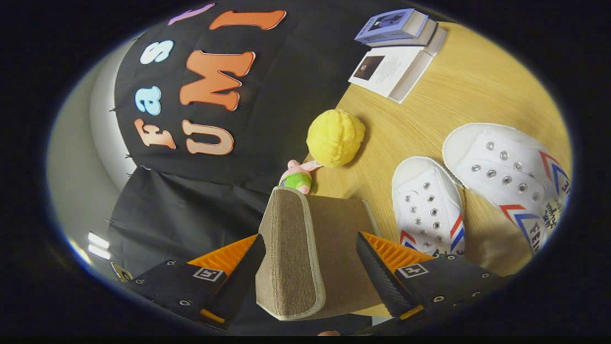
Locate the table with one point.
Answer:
[465,84]

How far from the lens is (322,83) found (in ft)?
2.14

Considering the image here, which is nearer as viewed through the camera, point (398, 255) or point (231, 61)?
point (398, 255)

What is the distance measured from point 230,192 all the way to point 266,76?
872 mm

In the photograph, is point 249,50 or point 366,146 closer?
point 366,146

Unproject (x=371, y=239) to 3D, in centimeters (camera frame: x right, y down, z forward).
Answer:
(5.3, 6.2, 13.1)

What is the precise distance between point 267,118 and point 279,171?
390 mm

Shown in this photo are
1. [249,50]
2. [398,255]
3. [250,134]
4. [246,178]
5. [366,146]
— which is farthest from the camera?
[246,178]

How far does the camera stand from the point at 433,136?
0.644ft

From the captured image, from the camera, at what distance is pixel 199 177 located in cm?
108.1

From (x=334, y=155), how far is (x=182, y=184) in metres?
1.14

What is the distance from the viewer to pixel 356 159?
0.39 metres

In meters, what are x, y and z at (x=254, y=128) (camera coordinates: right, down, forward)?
(-0.246, -0.240, 0.828)

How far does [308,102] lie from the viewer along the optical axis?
72.4cm

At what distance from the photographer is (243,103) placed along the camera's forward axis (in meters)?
0.72

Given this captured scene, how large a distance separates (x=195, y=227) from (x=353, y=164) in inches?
41.41

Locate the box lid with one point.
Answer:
(296, 255)

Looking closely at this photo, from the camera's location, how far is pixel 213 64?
555 mm

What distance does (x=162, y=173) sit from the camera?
3.325ft
